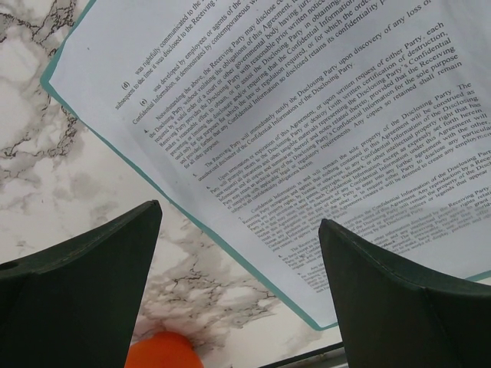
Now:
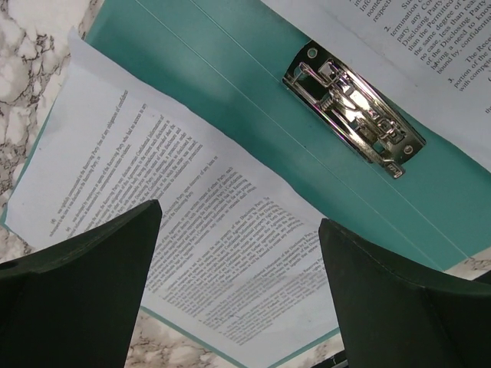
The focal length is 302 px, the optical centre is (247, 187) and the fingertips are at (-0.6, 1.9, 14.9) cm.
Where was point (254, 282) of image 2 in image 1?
[375, 213]
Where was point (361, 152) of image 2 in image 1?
out of view
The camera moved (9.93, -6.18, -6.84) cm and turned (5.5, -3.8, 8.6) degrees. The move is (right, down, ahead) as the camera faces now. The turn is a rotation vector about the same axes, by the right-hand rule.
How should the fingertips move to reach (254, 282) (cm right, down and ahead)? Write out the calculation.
In image 1: (375, 213)
Lens distortion: small
Without the rotation = (375, 213) rotated by (-5.5, 3.8, -8.6) degrees = (406, 222)
Parallax in x = 406 - 254 = 152 px
Pixels from centre = 406 - 247 = 159 px
Depth = (focal length * move right - pixels from centre * move ahead) / parallax = (302 * 9.93 - 159 * (-6.84)) / 152 = (2998.86 - (-1087.56)) / 152 = 4086.42 / 152 = 26.9 cm
Right of the camera = (x - centre x) * depth / focal length = (254 - 247) * 26.9 / 302 = 0.6 cm
Down from the camera = (y - centre y) * depth / focal length = (282 - 187) * 26.9 / 302 = 8.5 cm
From the fingertips = (right, down, depth) - fingertips = (0.6, 8.5, 26.9) - (-0.6, 1.9, 14.9) = (1.2, 6.6, 12.0) cm
Between the fingers? no
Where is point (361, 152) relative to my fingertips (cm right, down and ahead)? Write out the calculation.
In image 1: out of view, so can't triangulate
Estimated depth ~ 19.1 cm
Right of the camera = (x - centre x) * depth / focal length = (361 - 247) * 19.1 / 302 = 7.2 cm
Down from the camera = (y - centre y) * depth / focal length = (152 - 187) * 19.1 / 302 = -2.2 cm
From the fingertips = (right, down, depth) - fingertips = (7.2, -2.2, 19.1) - (-0.6, 1.9, 14.9) = (7.8, -4.1, 4.2) cm
Between the fingers? no
